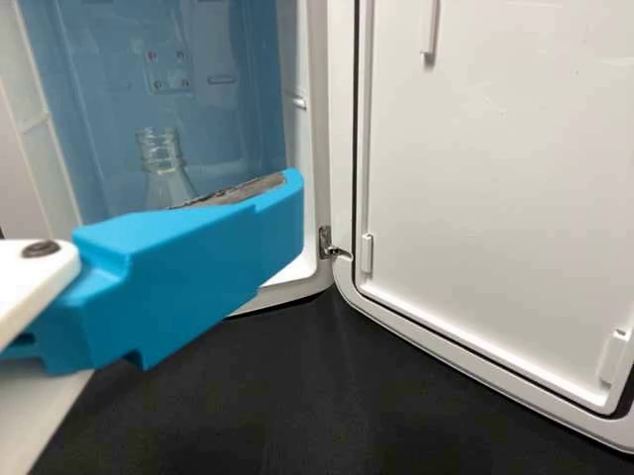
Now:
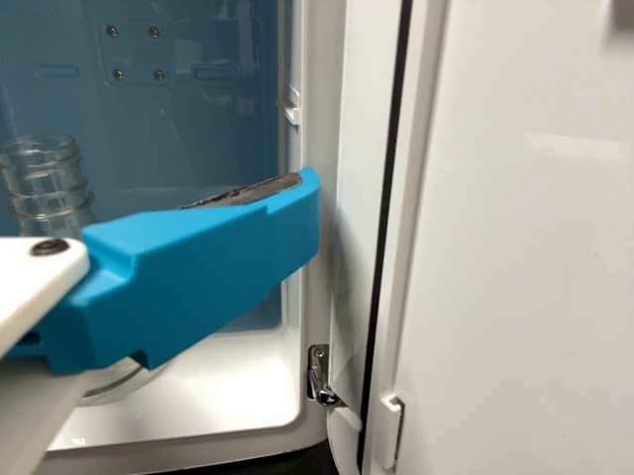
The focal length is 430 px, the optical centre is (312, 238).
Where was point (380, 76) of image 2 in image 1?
[345, 80]
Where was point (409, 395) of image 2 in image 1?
[376, 233]
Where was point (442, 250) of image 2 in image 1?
[381, 154]
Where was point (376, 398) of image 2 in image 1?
[359, 236]
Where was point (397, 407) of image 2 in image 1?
[369, 237]
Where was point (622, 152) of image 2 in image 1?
[433, 103]
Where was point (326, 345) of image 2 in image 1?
[329, 226]
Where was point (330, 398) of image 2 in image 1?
[334, 251]
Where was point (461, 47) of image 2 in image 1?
[378, 67]
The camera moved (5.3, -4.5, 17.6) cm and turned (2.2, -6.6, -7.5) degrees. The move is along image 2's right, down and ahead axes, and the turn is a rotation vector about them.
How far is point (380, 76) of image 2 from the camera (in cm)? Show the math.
Same point in image 1: (345, 80)
Lens distortion: small
With the camera's turn undone = (345, 80) rotated by (-2.2, 6.6, 7.5) degrees = (414, 105)
Parallax in x = 414 - 380 = 34 px
Pixels from centre = 414 - 312 = 102 px
Depth = (focal length · move right - pixels from centre · move ahead) / parallax = (430 · 5.3 - 102 · 17.6) / 34 = (2279 - 1795.2) / 34 = 483.8 / 34 = 14.2 cm
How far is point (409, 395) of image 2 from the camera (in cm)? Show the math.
Same point in image 1: (376, 233)
Lens distortion: small
With the camera's turn undone = (376, 233) rotated by (-2.2, 6.6, 7.5) degrees = (427, 261)
Parallax in y = 261 - 395 = -134 px
Pixels from centre = 261 - 238 = 23 px
Depth = (focal length · move down - pixels from centre · move ahead) / parallax = (430 · (-4.5) - 23 · 17.6) / (-134) = (-1935 - 404.8) / (-134) = -2339.8 / (-134) = 17.5 cm
